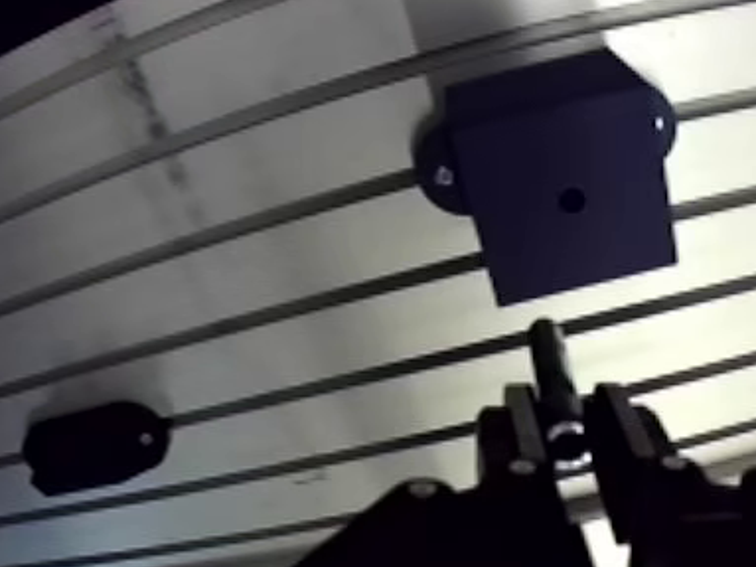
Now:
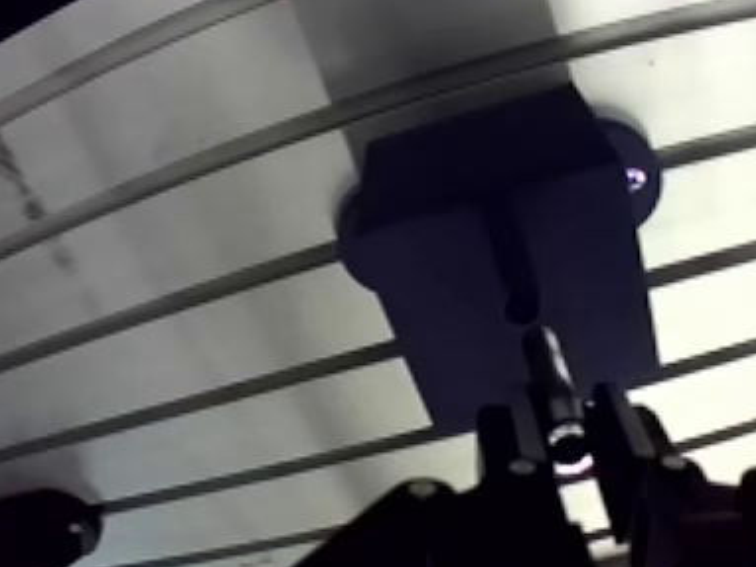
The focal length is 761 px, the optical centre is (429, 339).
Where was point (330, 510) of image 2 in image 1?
[385, 424]
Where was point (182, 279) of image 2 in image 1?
[282, 196]
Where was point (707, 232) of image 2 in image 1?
[714, 176]
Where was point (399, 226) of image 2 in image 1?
[486, 126]
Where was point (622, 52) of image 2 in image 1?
[649, 25]
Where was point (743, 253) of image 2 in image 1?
[743, 198]
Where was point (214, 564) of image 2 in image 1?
[270, 480]
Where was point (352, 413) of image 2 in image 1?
[414, 326]
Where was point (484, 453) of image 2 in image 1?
on the gripper
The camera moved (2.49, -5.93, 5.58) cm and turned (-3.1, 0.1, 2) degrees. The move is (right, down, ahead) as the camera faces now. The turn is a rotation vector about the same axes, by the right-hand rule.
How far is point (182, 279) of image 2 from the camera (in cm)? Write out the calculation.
Match in image 1: (282, 196)
Lens distortion: too large to triangulate
Estimated depth ≈ 28.6 cm
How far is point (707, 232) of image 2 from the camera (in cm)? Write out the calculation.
Match in image 1: (714, 176)
Lens distortion: too large to triangulate
Estimated depth ≈ 28.0 cm
